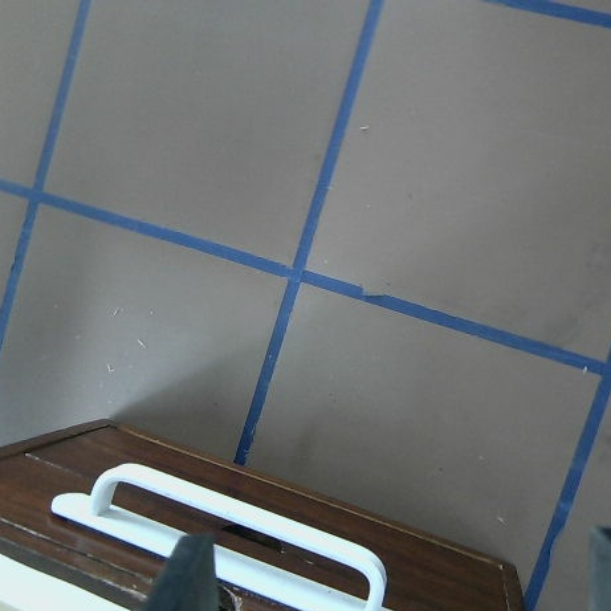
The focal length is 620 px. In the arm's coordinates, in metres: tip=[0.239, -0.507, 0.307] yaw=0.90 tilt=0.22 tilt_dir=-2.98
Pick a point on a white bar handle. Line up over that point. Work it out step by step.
White bar handle: pixel (306, 537)
Where the gripper would land: (441, 414)
Error right in the picture ≈ -0.064 m
Error up in the picture ≈ -0.046 m
Picture right, in the arm's axes = (cos(yaw), sin(yaw)) = (cos(0.90), sin(0.90)) = (0.622, 0.783)
Picture up, in the arm's axes = (-sin(yaw), cos(yaw)) = (-0.783, 0.622)
Move = error right × picture right + error up × picture up = -0.064 × (0.622, 0.783) + (-0.046) × (-0.783, 0.622) = (-0.004, -0.079) m
Goal = tip + move = (0.239, -0.507) + (-0.004, -0.079) = (0.235, -0.586) m
Length of the move = √((-0.004)² + (-0.079)²) = 0.079 m
Lined up before moving (within 0.02 m)? 0.079 ≥ 0.02, so no
